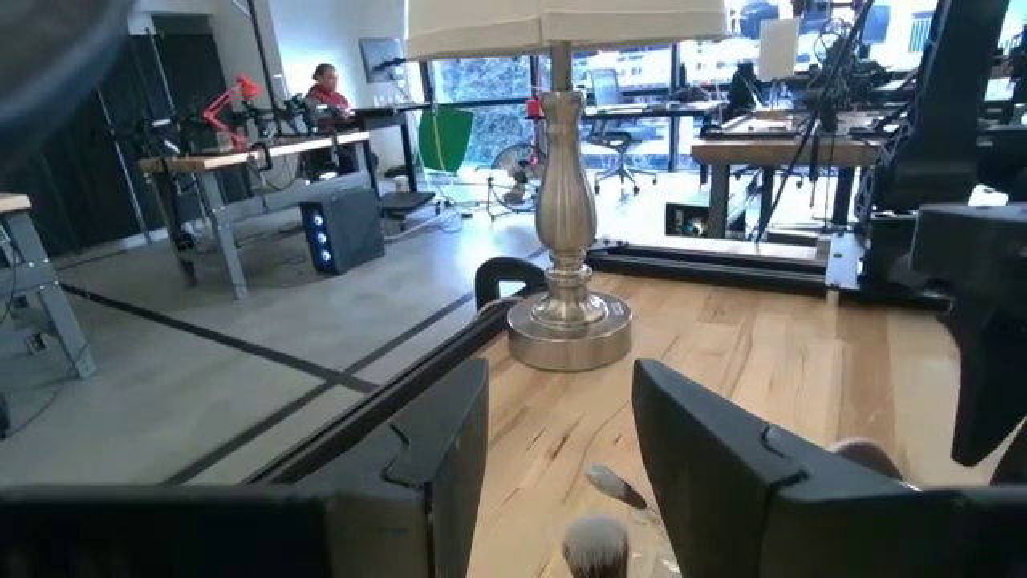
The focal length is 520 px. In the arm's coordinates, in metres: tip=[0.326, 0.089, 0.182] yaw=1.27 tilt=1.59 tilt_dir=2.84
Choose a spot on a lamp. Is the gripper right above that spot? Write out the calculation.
Lamp: pixel (572, 320)
Spot straight below the gripper: below the picture
Error right in the picture ≈ 0.025 m
Error up in the picture ≈ 0.364 m
Picture right, in the arm's axes = (cos(yaw), sin(yaw)) = (cos(1.27), sin(1.27)) = (0.296, 0.955)
Picture up, in the arm's axes = (-sin(yaw), cos(yaw)) = (-0.955, 0.296)
Move = error right × picture right + error up × picture up = 0.025 × (0.296, 0.955) + 0.364 × (-0.955, 0.296) = (-0.340, 0.132) m
Target = tip + move = (0.326, 0.089) + (-0.340, 0.132) = (-0.014, 0.221) m
Length of the move = √((-0.340)² + 0.132²) = 0.365 m
Lined up (within 0.02 m)? 0.365 ≥ 0.02, so no
